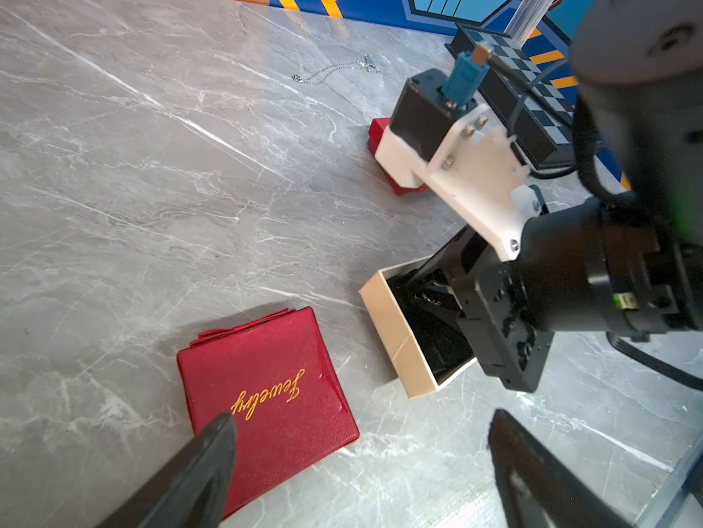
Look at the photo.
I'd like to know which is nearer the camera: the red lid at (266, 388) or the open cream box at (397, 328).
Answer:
Going with the red lid.
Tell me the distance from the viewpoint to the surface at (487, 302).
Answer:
Somewhere near 140 millimetres.
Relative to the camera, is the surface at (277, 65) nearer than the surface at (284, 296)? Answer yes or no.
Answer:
no
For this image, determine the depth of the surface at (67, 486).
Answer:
About 168 millimetres.
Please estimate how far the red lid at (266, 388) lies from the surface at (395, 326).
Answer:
Close to 94 millimetres.
